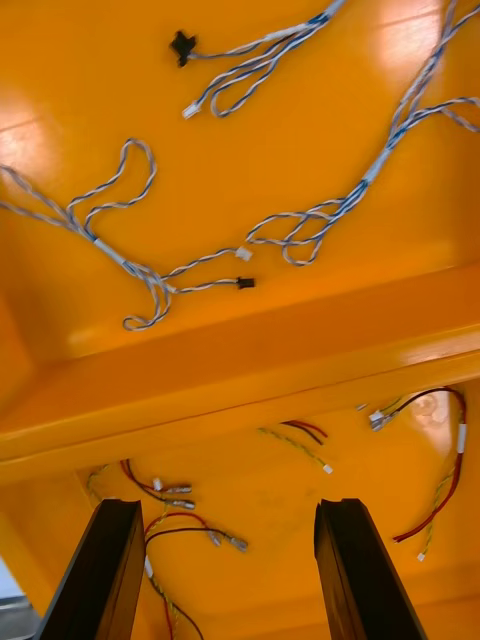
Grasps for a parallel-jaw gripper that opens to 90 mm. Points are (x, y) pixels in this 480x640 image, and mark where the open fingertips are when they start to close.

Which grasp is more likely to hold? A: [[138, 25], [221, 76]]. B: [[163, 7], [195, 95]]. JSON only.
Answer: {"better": "A", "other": "slips"}

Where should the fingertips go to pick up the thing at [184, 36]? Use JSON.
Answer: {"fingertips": [[152, 31], [209, 70]]}

